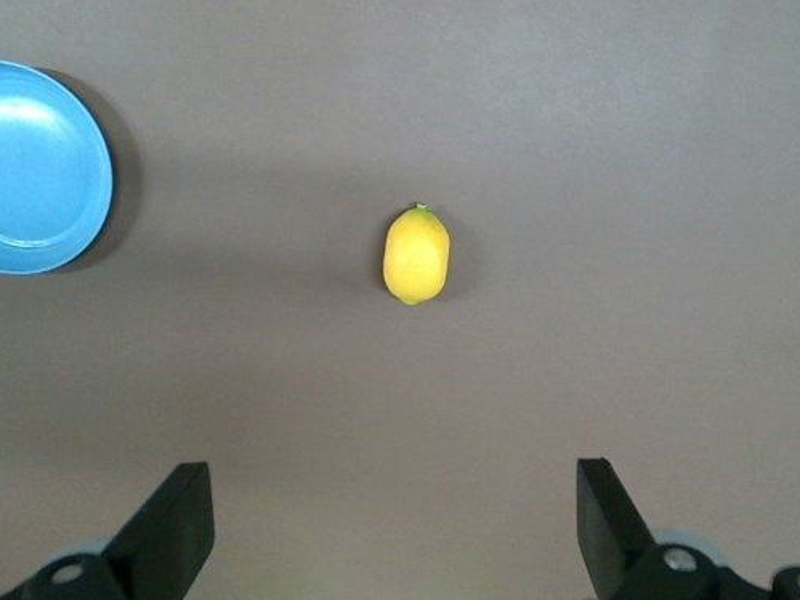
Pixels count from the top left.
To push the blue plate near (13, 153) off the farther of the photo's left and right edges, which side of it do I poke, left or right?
left
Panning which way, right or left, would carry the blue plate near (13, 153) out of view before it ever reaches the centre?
right
